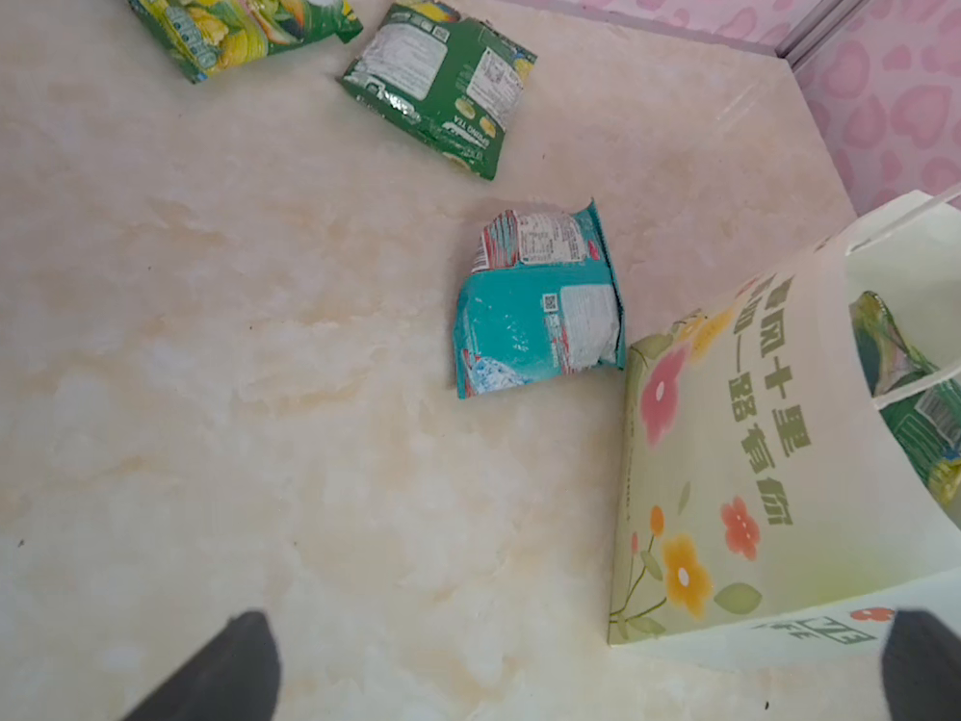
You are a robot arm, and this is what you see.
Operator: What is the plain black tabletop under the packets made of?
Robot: The surface isn't plain black; it is cream with a tan marbled pattern, and its material can't be told for sure.
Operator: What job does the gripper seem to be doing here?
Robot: It seems to be moving small snack packets into or out of a carrier, though the direction isn't clear.
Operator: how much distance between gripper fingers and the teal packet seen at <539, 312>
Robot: 37.6cm
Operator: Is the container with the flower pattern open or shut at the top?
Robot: It is open at the top, and you can see inside it.
